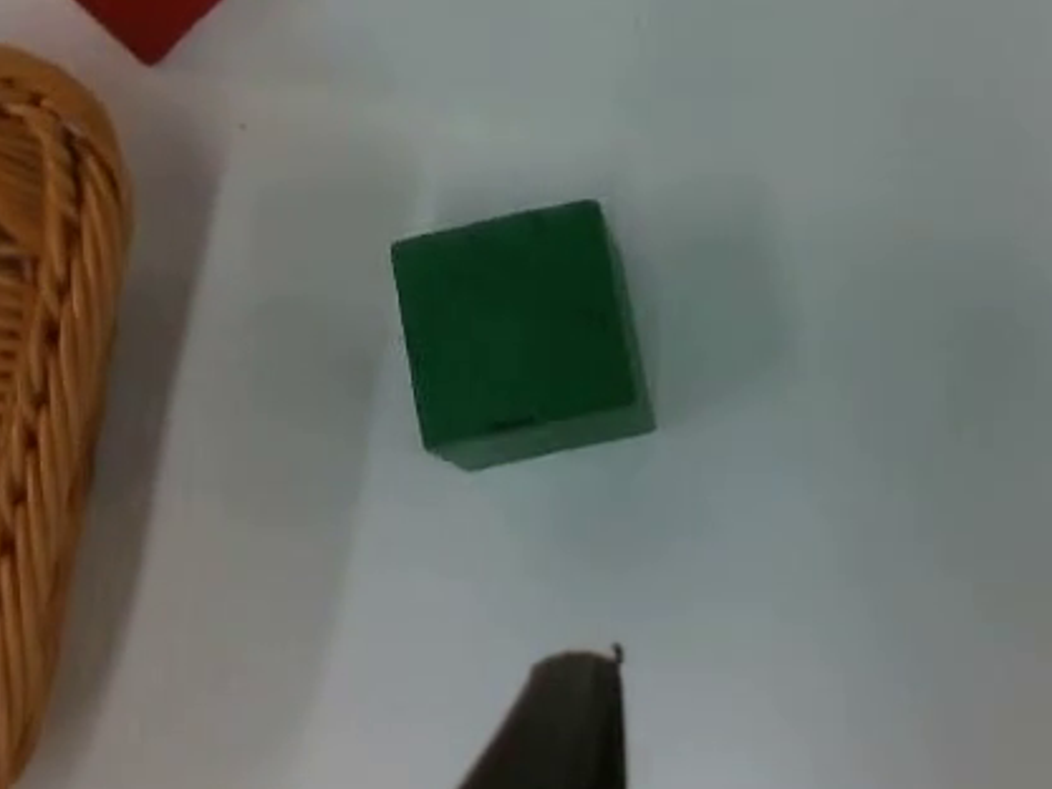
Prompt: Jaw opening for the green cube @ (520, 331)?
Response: 5.1 cm

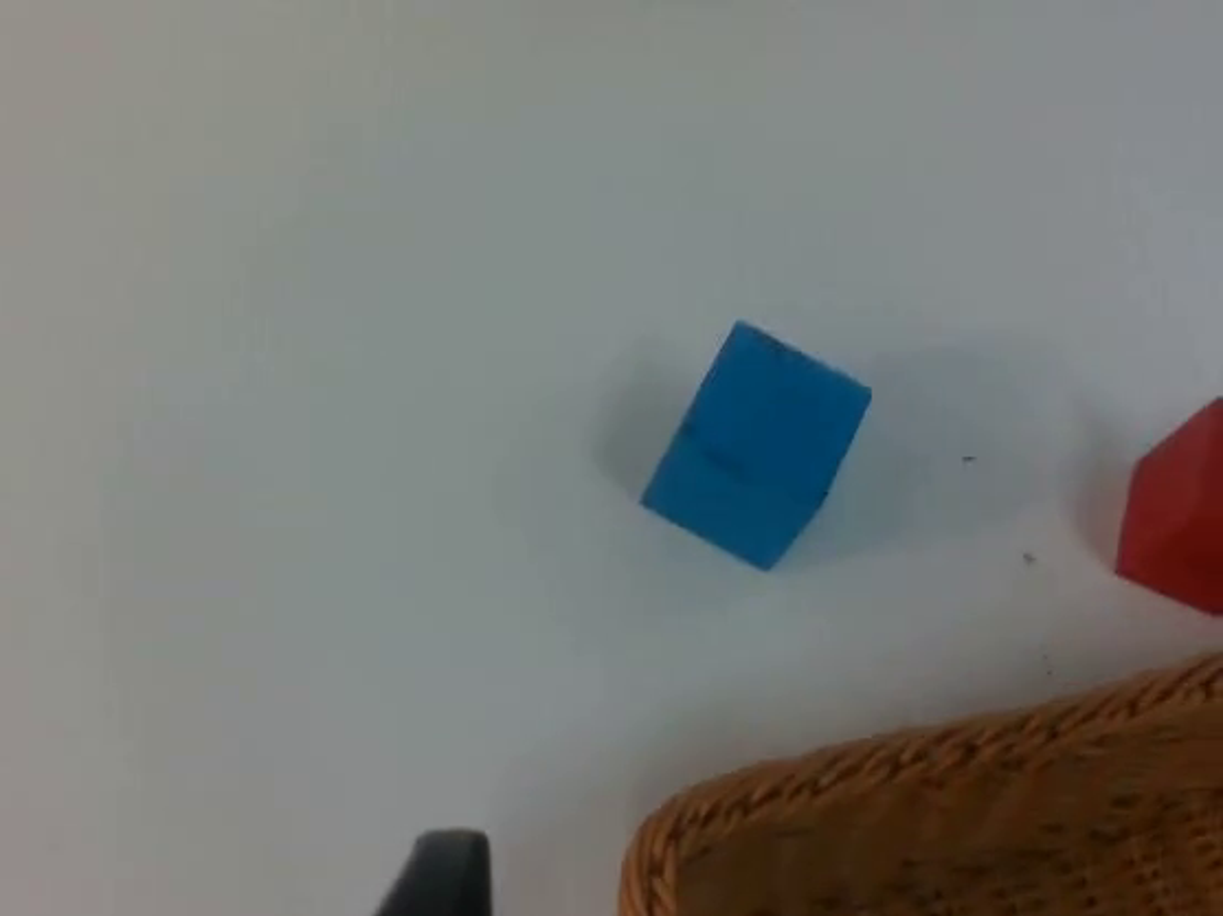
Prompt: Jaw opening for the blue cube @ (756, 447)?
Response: 4.9 cm

